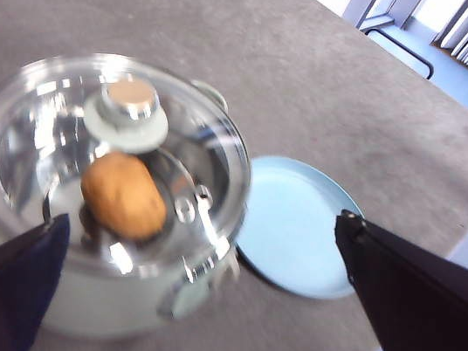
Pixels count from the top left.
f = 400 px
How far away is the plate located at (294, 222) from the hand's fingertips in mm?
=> 420 mm
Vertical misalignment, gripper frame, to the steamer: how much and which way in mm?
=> 156 mm down
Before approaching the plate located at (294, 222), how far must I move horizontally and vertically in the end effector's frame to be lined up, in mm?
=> 120 mm right / 210 mm down
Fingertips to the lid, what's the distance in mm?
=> 298 mm
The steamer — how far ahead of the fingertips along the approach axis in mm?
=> 132 mm
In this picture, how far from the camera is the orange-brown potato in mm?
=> 367 mm
